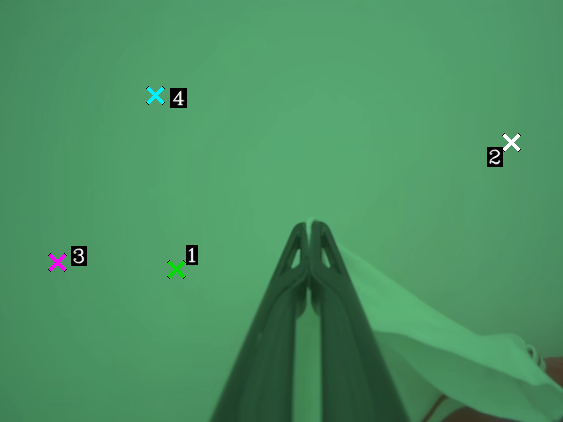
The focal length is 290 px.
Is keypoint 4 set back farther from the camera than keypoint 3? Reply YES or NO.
YES

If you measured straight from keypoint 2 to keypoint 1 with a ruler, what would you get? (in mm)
about 443 mm

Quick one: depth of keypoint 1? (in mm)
about 242 mm

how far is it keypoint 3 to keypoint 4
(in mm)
about 160 mm

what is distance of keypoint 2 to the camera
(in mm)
about 358 mm

